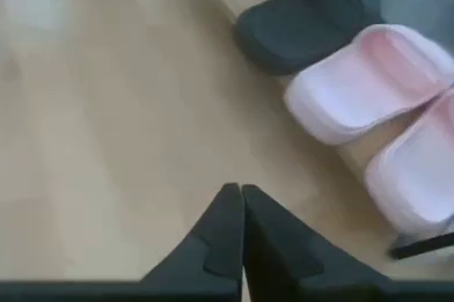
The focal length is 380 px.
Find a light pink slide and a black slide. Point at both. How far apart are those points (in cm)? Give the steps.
Light pink slide: at (392, 70), depth ≈ 39.2 cm
Black slide: at (297, 28), depth ≈ 38.2 cm
Offset in the image plane ≈ 10.9 cm
Depth offset = 39.2 − 38.2 = 1.0 cm
Distance = √(offset in the image plane² + depth offset²) = √(10.9² + 1.0²) = 10.9 cm
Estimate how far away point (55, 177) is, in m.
0.299
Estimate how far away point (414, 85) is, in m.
0.382
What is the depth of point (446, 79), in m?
0.359
